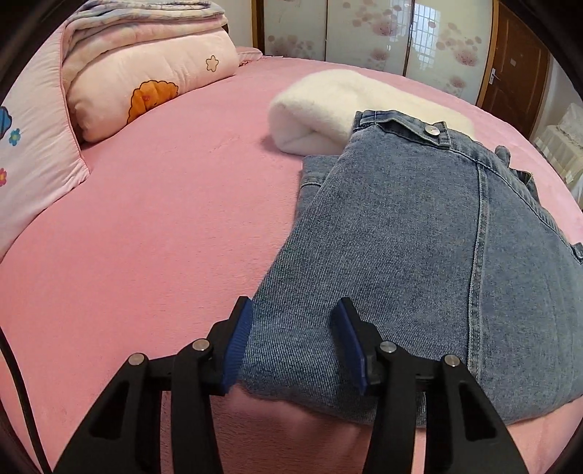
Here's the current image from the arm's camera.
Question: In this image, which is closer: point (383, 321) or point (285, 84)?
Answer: Point (383, 321).

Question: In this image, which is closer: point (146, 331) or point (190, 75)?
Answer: Point (146, 331).

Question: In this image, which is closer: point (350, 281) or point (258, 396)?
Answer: Point (258, 396).

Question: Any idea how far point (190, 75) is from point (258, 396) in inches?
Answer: 27.9 in.

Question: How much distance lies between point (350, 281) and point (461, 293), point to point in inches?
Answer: 3.2 in.

